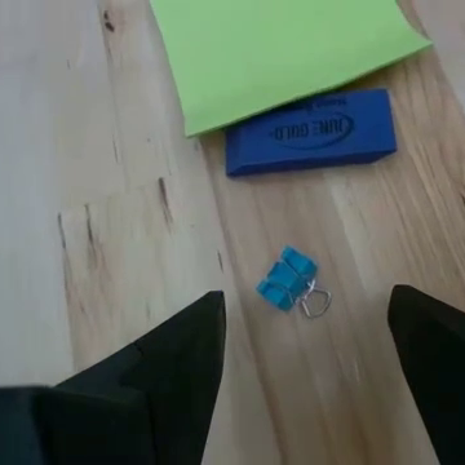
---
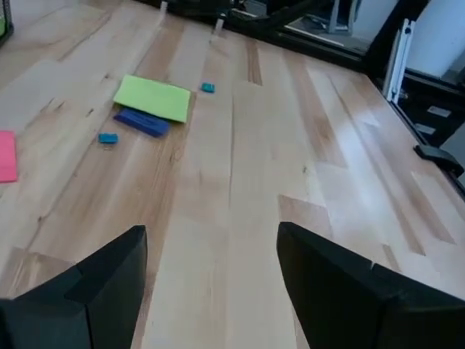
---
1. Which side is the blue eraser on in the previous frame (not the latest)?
right
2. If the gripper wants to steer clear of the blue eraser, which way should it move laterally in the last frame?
right
